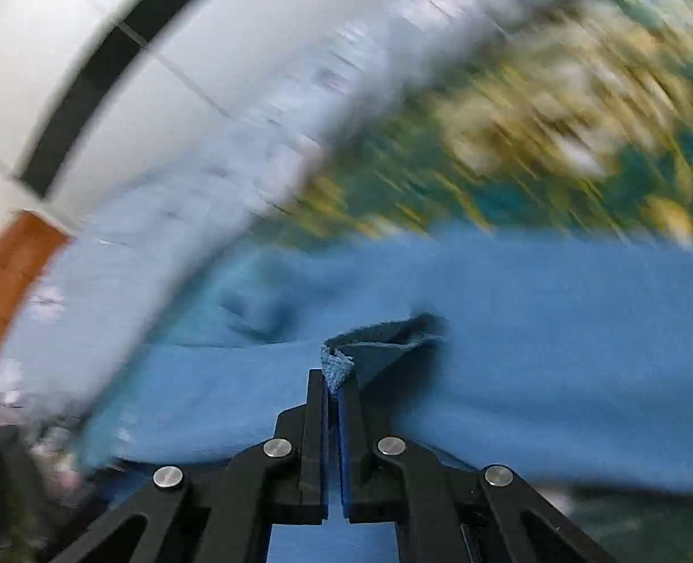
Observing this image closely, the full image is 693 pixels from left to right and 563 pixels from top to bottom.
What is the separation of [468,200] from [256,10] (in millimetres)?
1589

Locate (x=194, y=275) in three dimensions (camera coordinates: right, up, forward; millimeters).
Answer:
(-211, 9, 450)

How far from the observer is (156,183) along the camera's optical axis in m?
1.25

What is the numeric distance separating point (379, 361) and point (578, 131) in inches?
7.70

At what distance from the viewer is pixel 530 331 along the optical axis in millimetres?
133

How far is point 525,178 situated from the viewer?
0.617 feet

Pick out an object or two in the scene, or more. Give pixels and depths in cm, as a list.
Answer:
- blue sweater (583, 370): 10.6 cm

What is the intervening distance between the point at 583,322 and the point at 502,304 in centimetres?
4.1

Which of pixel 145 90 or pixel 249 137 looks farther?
pixel 145 90

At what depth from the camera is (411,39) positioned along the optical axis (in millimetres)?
313

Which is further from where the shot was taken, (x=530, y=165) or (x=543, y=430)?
(x=530, y=165)

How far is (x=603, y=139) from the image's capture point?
0.16m

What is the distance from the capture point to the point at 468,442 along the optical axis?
12.0cm

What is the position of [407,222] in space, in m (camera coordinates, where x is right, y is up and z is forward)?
(0.043, 0.042, 0.243)

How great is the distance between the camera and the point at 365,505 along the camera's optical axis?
0.07 m

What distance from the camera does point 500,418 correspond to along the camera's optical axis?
0.12m

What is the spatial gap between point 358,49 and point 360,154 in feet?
0.60

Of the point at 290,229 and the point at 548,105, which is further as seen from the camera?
the point at 290,229
